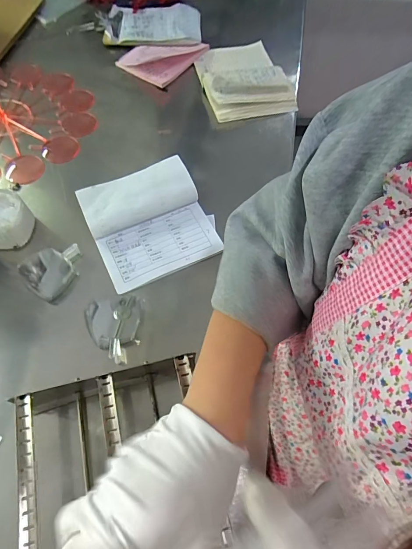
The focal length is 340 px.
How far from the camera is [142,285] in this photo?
49.9 centimetres

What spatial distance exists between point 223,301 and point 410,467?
172 mm

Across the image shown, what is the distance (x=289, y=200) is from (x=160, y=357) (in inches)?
11.24

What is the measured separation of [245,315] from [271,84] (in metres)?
0.579

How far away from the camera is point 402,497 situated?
0.205 m

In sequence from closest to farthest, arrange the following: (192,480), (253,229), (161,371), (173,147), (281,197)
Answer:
1. (192,480)
2. (281,197)
3. (253,229)
4. (161,371)
5. (173,147)

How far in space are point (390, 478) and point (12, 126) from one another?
754mm

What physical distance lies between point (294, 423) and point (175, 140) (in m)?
0.742

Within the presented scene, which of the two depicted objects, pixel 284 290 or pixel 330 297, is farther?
pixel 284 290

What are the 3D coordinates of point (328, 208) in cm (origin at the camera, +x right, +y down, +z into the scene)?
(9.0, -4.8, 24.9)

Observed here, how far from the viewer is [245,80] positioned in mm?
695

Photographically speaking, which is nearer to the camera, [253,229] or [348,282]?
[348,282]

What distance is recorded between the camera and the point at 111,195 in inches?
20.81

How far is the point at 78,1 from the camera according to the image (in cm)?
84.9

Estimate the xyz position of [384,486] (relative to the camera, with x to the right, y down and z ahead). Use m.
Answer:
(0.112, 0.133, 0.213)

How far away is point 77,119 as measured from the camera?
26.03 inches

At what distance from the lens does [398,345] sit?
19.3 centimetres

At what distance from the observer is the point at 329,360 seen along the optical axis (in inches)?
10.38

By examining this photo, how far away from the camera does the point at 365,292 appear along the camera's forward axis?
0.769 ft

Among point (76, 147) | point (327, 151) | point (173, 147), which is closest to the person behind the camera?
point (327, 151)

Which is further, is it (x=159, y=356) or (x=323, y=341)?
(x=159, y=356)

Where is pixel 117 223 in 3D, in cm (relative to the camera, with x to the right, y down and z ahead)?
(-13.3, -7.8, 51.4)
